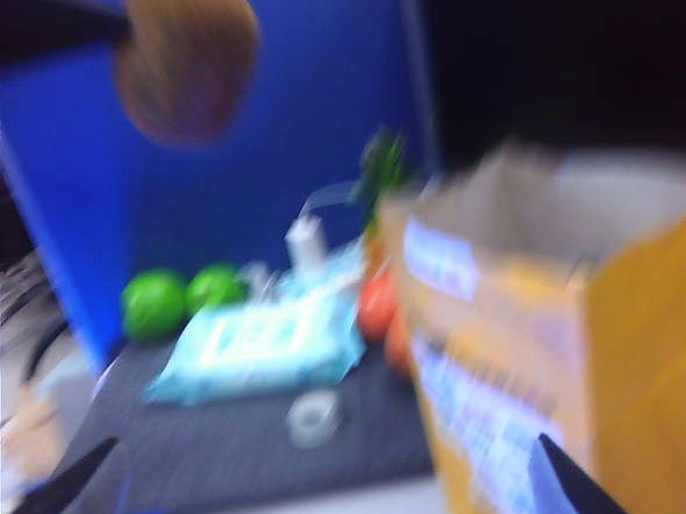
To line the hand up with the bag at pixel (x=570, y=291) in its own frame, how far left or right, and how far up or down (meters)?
0.074 meters to the right, then 0.030 meters down
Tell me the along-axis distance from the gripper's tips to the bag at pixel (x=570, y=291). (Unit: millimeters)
~87 millimeters
